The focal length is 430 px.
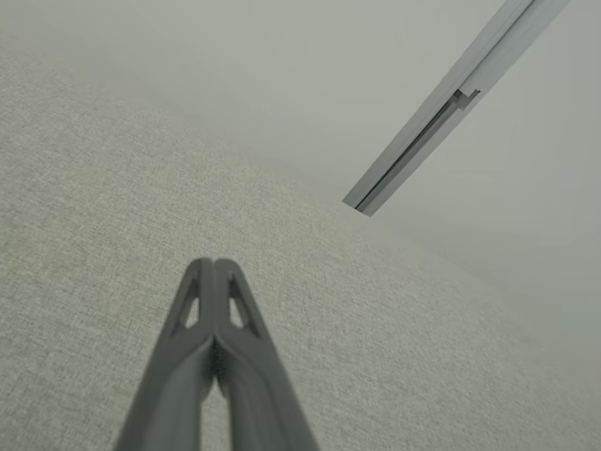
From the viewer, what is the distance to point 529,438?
0.306 meters

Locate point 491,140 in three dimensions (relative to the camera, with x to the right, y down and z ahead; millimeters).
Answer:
(299, -134, 744)

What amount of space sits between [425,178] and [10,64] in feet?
2.115

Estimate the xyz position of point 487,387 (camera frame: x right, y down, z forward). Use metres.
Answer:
(0.130, 0.115, 0.321)

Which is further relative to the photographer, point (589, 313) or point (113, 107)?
point (589, 313)

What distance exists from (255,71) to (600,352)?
0.592 m

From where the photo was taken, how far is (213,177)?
33.8cm

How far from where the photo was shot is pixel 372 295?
1.078 ft

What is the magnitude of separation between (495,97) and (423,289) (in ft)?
1.447

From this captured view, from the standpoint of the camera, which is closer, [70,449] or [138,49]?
[70,449]

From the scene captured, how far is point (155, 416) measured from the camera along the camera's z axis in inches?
2.33

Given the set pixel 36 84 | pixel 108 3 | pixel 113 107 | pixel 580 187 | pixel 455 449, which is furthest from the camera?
pixel 580 187

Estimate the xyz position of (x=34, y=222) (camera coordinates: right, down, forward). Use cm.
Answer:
(-13.7, -0.2, 20.1)

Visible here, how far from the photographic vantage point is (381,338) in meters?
0.293

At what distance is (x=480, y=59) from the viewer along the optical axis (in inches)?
26.70

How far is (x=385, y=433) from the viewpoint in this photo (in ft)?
0.763

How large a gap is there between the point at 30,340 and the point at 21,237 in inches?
2.31

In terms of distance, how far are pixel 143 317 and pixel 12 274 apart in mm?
63

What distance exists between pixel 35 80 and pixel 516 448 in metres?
0.432

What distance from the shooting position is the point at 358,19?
0.643 metres

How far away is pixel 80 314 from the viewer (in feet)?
0.589

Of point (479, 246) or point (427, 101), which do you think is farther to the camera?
point (479, 246)

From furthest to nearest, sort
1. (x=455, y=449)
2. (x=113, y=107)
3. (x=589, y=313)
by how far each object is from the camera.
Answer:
1. (x=589, y=313)
2. (x=113, y=107)
3. (x=455, y=449)
